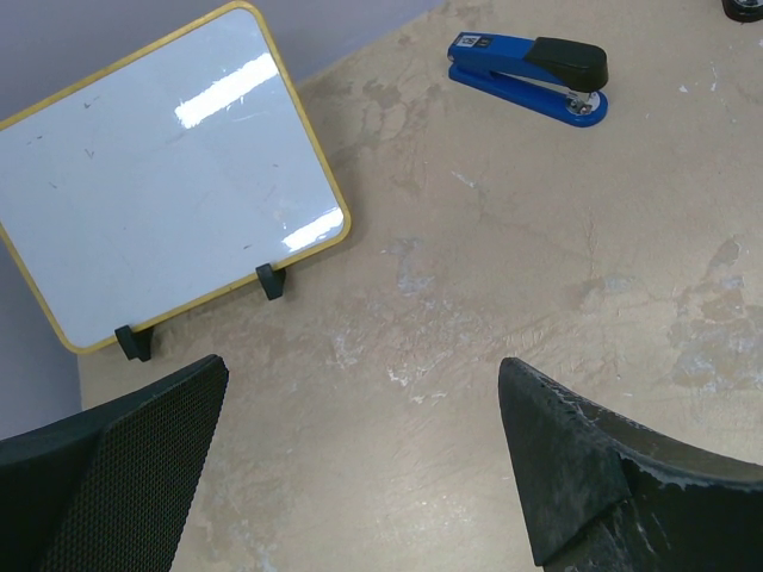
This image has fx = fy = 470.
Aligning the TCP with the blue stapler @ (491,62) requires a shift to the right.
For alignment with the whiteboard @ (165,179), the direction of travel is left.
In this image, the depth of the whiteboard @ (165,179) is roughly 15.8 in.
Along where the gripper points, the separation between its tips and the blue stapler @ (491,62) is 13.5 in.
